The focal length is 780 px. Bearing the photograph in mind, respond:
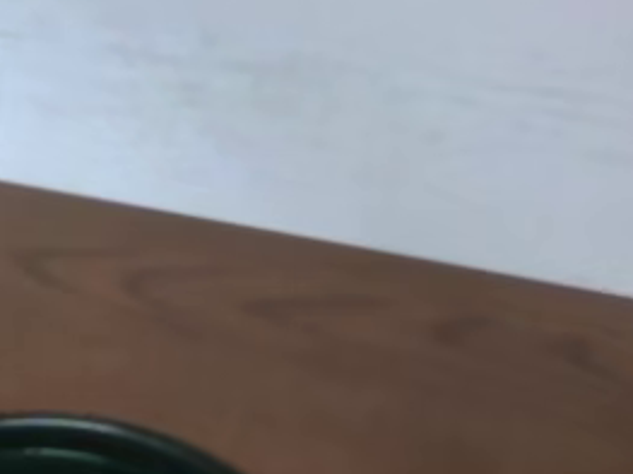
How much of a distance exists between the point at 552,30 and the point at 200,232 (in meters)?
0.310

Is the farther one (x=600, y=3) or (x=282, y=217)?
(x=282, y=217)

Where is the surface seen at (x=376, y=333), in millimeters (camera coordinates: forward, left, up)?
(571, -43, -71)

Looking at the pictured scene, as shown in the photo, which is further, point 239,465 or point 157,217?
point 157,217

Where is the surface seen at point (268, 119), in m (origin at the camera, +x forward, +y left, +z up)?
(0.619, 0.039, 0.091)

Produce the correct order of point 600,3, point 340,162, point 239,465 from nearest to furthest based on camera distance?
point 239,465, point 600,3, point 340,162

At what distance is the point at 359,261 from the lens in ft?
2.110

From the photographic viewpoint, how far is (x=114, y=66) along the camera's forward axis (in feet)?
2.043

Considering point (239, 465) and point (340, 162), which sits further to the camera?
point (340, 162)

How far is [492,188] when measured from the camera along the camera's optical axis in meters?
0.610

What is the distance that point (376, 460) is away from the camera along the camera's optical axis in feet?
1.543

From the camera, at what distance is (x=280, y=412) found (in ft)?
1.627

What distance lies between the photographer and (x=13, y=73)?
646mm

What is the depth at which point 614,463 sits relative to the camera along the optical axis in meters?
0.486

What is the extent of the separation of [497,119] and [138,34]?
0.906 ft

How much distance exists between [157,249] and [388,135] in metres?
0.206

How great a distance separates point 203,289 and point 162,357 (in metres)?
0.081

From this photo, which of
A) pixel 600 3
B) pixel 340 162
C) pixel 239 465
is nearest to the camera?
pixel 239 465

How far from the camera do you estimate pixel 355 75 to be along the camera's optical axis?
585 mm

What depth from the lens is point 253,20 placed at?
1.899 ft

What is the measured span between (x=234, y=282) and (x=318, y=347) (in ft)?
0.318

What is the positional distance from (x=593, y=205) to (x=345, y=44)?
0.716ft

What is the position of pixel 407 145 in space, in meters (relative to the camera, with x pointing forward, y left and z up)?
(0.605, -0.067, 0.068)
